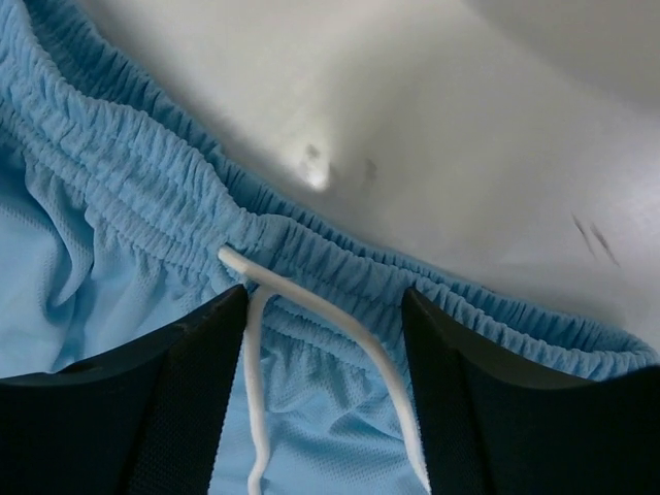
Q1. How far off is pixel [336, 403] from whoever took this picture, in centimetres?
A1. 15.8

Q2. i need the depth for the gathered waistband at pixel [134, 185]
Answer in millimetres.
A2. 148

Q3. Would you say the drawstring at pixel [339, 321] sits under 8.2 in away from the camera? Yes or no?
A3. yes

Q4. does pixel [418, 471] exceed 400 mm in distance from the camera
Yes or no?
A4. no

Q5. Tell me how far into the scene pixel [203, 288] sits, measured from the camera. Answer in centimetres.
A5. 16.0

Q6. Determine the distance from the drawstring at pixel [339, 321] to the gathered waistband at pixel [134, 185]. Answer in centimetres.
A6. 9.0

